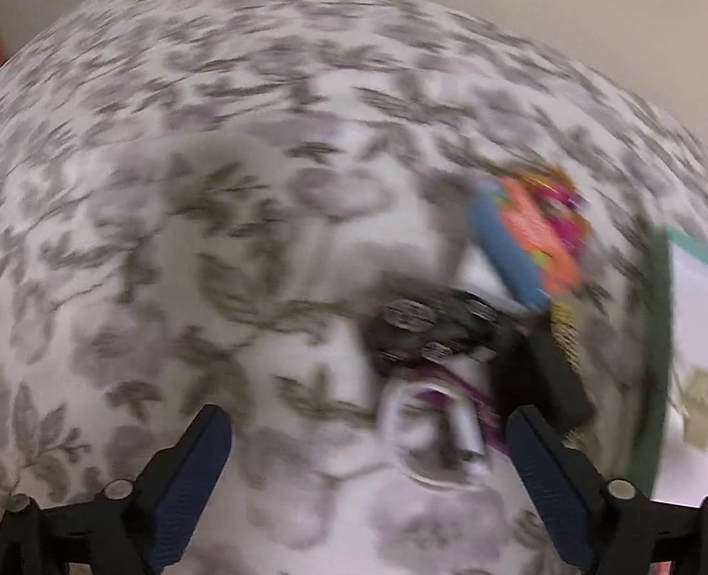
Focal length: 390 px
Prompt: closest to cam between the black car seen at (x=425, y=328) and the spot at (x=142, y=112)?
Response: Should be the black car seen at (x=425, y=328).

Prompt: How far would I have to move to get from the white-purple toy seen at (x=432, y=421) to the spot at (x=48, y=386) in a straight line in cm?
Response: It comes to 23.3 centimeters.

Prompt: Estimate the distance between the camera and the white-purple toy seen at (x=432, y=421). Give it in cm.
Response: Close to 19.2 centimeters.

Prompt: Am I right that the spot at (x=119, y=298) is closer to the camera than the spot at (x=439, y=525), or not?
Response: no

Prompt: What is the distance between the spot at (x=142, y=112) and the black car seen at (x=425, y=328), measured point to point in cm?
Response: 29.2 centimeters or so.

Prompt: Tell me how far into the scene the spot at (x=449, y=416) sits, measured from the camera. Give it in cm.
Response: Estimated at 18.5 centimeters.

Prompt: Figure out the depth difference between the spot at (x=574, y=92) and the closer spot at (x=48, y=386)
Give it in cm.
Response: I'd say 13.1 centimeters.

Prompt: i need the depth for the spot at (x=296, y=410)
Give it in cm.
Response: That's 19.1 centimeters.

